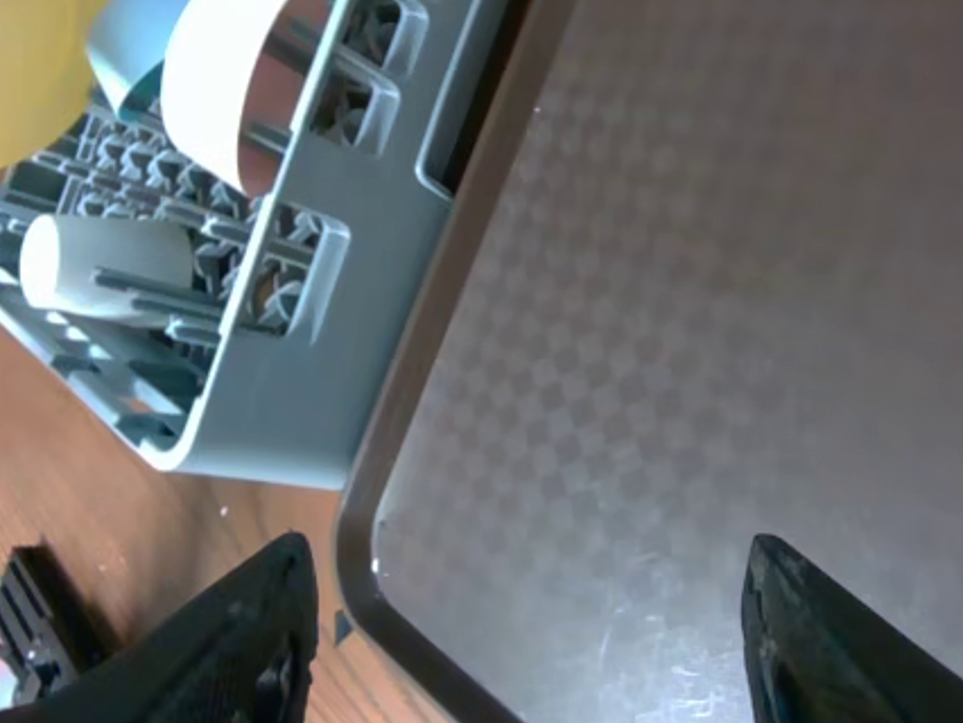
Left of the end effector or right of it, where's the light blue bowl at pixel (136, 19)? left
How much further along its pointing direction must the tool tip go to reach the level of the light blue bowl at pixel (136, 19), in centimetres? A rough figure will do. 38cm
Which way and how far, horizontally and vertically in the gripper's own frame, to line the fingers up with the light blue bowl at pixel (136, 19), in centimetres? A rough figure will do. 22cm to the left and 6cm up
